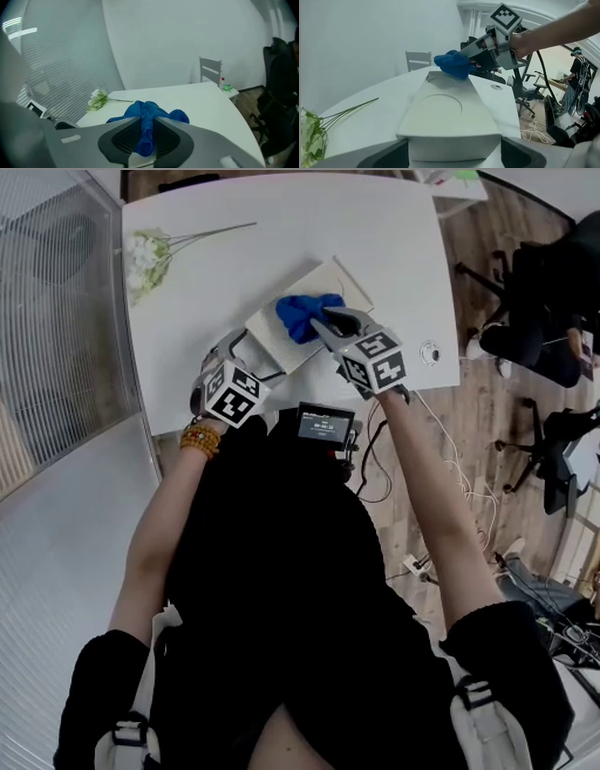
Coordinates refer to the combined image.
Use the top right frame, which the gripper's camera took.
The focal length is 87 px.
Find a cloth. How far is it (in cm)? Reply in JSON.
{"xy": [454, 64], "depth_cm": 23.1}
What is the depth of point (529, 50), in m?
0.162
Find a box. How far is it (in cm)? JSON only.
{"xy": [450, 115], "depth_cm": 13.1}
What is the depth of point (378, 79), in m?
0.875
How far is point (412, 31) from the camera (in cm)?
104.1
